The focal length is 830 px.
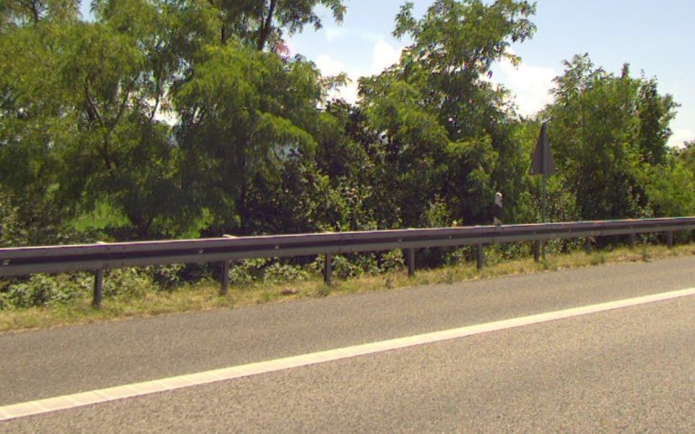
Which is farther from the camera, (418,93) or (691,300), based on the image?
(418,93)

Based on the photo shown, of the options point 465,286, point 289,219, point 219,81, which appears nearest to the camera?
point 465,286

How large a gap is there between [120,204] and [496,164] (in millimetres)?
9046

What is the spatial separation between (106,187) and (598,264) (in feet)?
31.3

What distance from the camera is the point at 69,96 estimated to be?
17.5 meters

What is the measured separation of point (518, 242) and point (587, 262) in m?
2.08

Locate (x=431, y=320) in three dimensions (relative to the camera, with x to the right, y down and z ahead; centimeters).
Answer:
(91, 109, 936)

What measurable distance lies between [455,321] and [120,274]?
5059 mm

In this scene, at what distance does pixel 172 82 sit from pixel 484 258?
24.1ft

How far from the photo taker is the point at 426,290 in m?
12.0

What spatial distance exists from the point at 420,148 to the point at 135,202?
24.3ft

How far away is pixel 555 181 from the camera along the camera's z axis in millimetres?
22274

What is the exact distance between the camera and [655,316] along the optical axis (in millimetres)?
9975

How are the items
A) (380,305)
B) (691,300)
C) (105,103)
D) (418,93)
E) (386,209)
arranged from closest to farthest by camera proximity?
(380,305)
(691,300)
(386,209)
(105,103)
(418,93)

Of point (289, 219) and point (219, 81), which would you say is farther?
point (289, 219)

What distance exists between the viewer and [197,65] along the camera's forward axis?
14641 millimetres

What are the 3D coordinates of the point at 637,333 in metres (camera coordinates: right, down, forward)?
(2.92, 1.13, 8.87)

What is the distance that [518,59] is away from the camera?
23375 millimetres

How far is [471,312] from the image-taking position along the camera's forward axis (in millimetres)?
10112

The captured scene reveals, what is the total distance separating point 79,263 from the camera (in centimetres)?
949

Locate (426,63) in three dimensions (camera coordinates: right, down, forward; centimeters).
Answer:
(208, -399, 2266)

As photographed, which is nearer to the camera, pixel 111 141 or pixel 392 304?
pixel 392 304

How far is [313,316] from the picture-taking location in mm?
9525
